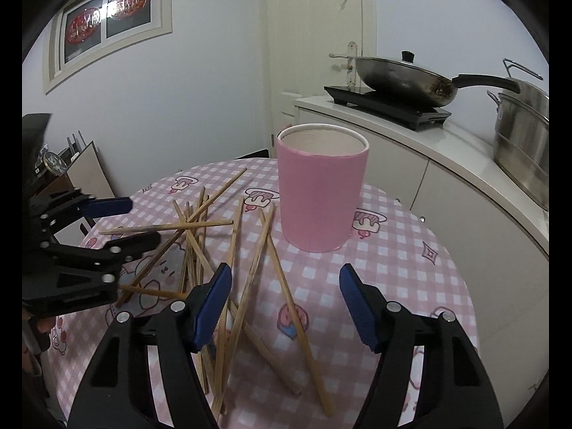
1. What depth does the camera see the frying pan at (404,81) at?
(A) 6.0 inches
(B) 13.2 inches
(B) 13.2 inches
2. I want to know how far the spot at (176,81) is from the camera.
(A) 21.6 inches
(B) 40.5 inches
(B) 40.5 inches
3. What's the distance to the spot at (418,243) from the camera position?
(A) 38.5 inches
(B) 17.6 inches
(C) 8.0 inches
(C) 8.0 inches
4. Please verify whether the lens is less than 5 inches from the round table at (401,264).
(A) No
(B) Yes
(A) No
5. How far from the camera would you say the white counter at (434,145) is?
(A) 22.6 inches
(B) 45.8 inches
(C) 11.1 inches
(C) 11.1 inches
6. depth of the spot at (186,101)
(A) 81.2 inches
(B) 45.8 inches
(B) 45.8 inches
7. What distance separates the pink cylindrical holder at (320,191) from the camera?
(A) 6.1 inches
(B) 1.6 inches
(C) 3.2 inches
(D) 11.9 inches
(A) 6.1 inches
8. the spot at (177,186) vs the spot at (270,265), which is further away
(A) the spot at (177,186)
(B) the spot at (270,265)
(A) the spot at (177,186)
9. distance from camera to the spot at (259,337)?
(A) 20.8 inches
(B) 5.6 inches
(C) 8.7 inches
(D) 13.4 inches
(B) 5.6 inches
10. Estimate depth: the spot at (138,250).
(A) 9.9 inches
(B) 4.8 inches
(B) 4.8 inches
